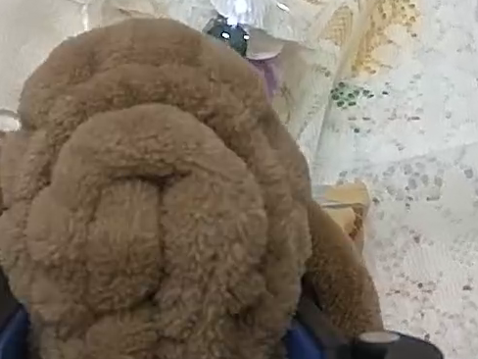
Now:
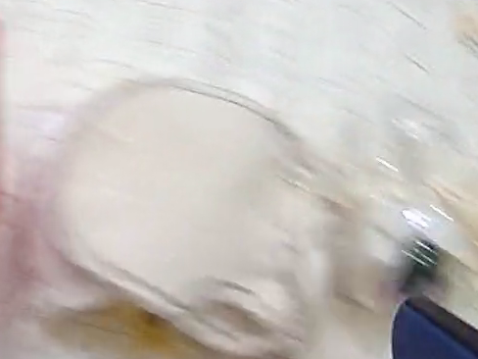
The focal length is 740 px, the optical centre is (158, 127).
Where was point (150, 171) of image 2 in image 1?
out of view
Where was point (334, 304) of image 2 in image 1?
hidden
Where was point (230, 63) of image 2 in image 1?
out of view
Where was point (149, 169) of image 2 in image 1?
out of view
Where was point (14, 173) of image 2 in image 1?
out of view
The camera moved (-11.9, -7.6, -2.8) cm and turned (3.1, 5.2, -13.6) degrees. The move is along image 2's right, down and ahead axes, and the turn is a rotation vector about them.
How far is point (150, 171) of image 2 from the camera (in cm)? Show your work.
In image 1: out of view, so can't triangulate
Estimated depth ≈ 33.6 cm
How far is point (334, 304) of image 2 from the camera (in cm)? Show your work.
In image 1: hidden, so can't triangulate
Estimated depth ≈ 36.6 cm
